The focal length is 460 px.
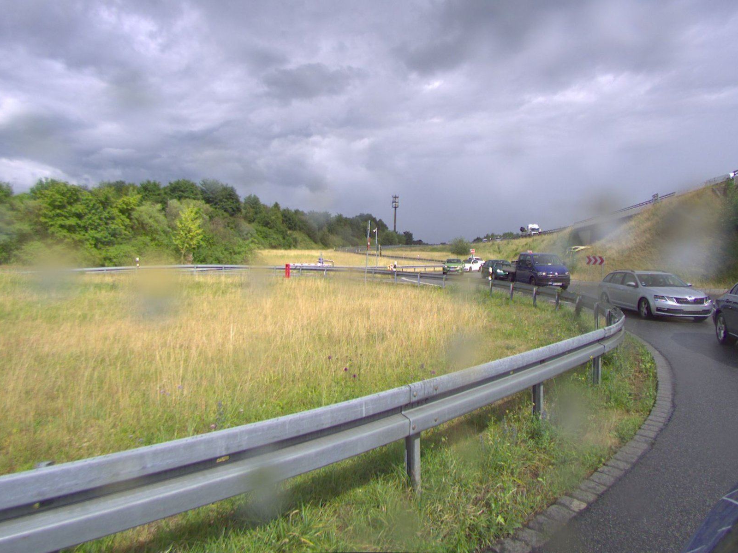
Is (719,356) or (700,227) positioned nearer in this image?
(719,356)

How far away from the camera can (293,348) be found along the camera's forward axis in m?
9.20

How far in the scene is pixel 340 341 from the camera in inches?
388

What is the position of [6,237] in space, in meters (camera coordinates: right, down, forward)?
(-35.02, -3.64, 44.17)

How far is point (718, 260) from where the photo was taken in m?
26.1

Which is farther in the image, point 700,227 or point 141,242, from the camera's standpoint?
point 141,242

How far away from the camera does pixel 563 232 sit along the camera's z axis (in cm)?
7967

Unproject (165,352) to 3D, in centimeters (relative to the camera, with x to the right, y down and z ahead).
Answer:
(-424, 152, 958)

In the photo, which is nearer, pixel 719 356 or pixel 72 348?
pixel 719 356

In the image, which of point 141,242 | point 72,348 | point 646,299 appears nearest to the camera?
point 72,348

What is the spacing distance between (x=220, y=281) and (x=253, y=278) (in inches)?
81.1

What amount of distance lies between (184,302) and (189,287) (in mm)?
6572

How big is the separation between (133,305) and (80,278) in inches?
469

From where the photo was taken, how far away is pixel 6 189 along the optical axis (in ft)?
156

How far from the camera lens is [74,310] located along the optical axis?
1821 centimetres

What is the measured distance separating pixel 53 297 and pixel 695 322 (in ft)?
83.3

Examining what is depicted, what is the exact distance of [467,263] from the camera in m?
50.1

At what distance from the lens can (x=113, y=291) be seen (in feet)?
84.4

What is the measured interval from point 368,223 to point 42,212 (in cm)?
3649

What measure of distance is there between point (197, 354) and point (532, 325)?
328 inches

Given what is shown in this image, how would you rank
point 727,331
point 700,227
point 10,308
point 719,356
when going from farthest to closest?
1. point 700,227
2. point 10,308
3. point 727,331
4. point 719,356

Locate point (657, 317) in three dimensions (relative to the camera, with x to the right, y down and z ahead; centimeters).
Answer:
(862, 119, 1366)

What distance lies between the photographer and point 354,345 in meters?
9.13
